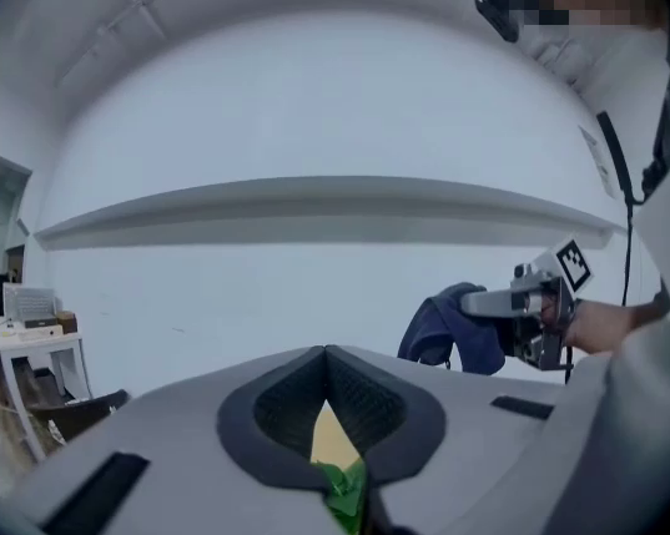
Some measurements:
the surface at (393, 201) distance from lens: 63 cm
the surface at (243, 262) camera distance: 61 cm
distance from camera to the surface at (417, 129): 49 cm
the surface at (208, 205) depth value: 60 cm
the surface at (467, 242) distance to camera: 64 cm
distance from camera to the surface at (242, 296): 61 cm
